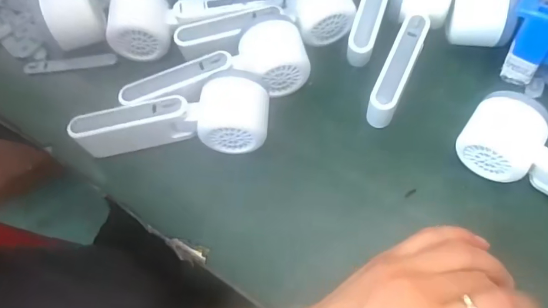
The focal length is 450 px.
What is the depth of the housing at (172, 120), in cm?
39.7
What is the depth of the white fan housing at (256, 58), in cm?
41.3
